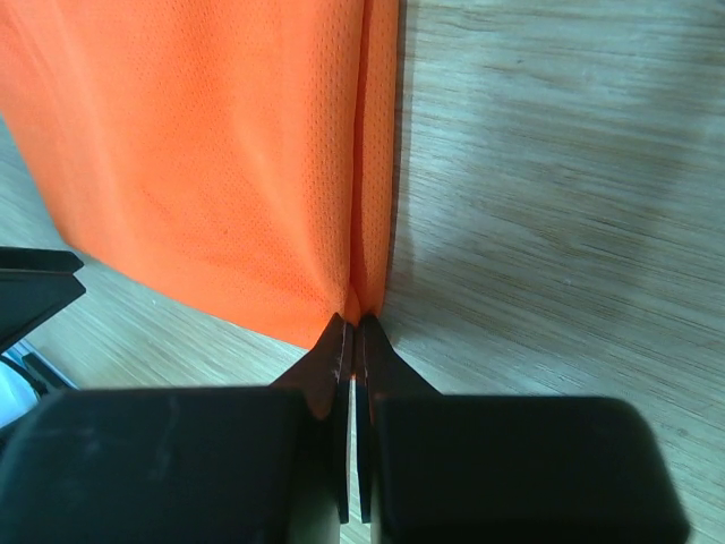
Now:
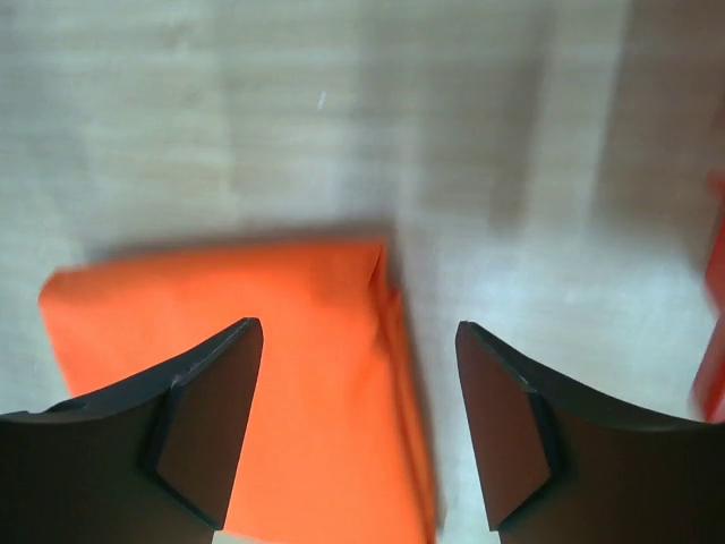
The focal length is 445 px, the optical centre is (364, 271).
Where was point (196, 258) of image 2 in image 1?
out of view
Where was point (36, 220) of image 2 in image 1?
out of view
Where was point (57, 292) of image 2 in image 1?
out of view
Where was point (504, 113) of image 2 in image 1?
out of view
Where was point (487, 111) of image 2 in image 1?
out of view
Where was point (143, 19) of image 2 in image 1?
out of view
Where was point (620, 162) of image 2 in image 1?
out of view
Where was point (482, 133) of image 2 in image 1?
out of view
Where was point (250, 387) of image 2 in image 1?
on the gripper
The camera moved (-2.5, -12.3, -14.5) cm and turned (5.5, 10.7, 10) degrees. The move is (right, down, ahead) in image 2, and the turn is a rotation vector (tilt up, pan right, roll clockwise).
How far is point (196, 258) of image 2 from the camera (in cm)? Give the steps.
Match in image 1: out of view, so can't triangulate
Estimated depth ≈ 22.3 cm
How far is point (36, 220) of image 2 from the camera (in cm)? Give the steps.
Match in image 1: out of view, so can't triangulate
Estimated depth ≈ 28.8 cm
